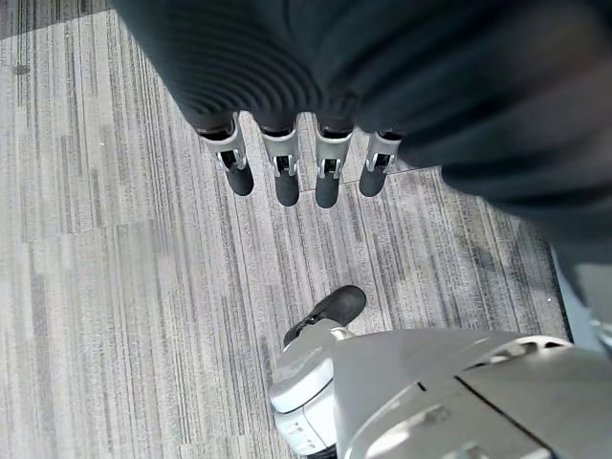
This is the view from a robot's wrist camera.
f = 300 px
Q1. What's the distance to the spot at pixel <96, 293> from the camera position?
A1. 600mm, roughly.

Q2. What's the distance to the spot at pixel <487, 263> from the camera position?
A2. 558mm, roughly.

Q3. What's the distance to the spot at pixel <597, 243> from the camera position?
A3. 80mm, roughly.

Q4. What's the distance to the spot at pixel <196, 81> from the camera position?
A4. 80mm, roughly.

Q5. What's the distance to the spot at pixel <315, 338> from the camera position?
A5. 338mm, roughly.

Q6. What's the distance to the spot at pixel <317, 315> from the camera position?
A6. 528mm, roughly.

